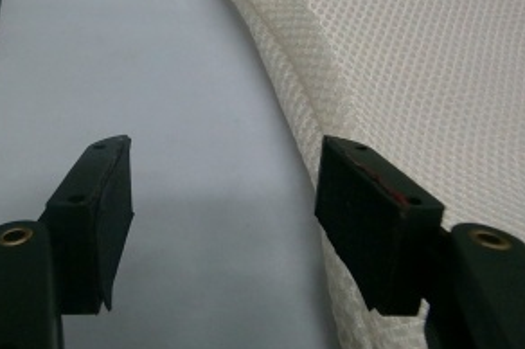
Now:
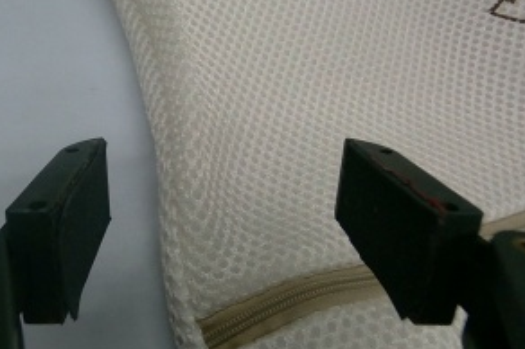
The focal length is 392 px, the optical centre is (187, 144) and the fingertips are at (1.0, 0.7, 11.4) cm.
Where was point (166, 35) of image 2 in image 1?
[321, 73]
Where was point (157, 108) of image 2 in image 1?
[314, 142]
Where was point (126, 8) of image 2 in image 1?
[271, 48]
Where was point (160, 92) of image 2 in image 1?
[316, 127]
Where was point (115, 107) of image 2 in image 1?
[260, 139]
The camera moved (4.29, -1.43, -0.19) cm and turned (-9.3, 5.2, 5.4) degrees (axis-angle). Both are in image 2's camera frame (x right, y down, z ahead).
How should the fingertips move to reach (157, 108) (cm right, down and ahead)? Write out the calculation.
Same point in image 1: (314, 142)
Lens distortion: small
With the camera's turn undone = (314, 142) rotated by (9.3, -5.2, -5.4) degrees = (274, 68)
Shift in x = 274 - 157 = 117 px
Pixels from centre = 274 - 187 = 87 px
Depth = (focal length * move right - pixels from centre * move ahead) / shift = (392 * 4.29 - 87 * (-0.19)) / 117 = (1681.68 - (-16.53)) / 117 = 1698.21 / 117 = 14.5 cm
Right of the camera = (x - centre x) * depth / focal length = (157 - 187) * 14.5 / 392 = -1.1 cm
Down from the camera = (y - centre y) * depth / focal length = (108 - 144) * 14.5 / 392 = -1.3 cm
From the fingertips = (right, down, depth) - fingertips = (-1.1, -1.3, 14.5) - (1.0, 0.7, 11.4) = (-2.1, -2.0, 3.1) cm
Would the fingertips close on that exact spot? no
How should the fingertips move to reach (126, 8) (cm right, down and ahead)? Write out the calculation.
Same point in image 1: (271, 48)
Lens distortion: small
With the camera's turn undone = (271, 48) rotated by (9.3, -5.2, -5.4) degrees = (225, -27)
Shift in x = 225 - 126 = 99 px
Pixels from centre = 225 - 187 = 38 px
Depth = (focal length * move right - pixels from centre * move ahead) / shift = (392 * 4.29 - 38 * (-0.19)) / 99 = (1681.68 - (-7.22)) / 99 = 1688.9 / 99 = 17.1 cm
Right of the camera = (x - centre x) * depth / focal length = (126 - 187) * 17.1 / 392 = -2.7 cm
Down from the camera = (y - centre y) * depth / focal length = (8 - 144) * 17.1 / 392 = -5.9 cm
From the fingertips = (right, down, depth) - fingertips = (-2.7, -5.9, 17.1) - (1.0, 0.7, 11.4) = (-3.7, -6.6, 5.7) cm
Would the fingertips close on that exact spot? no
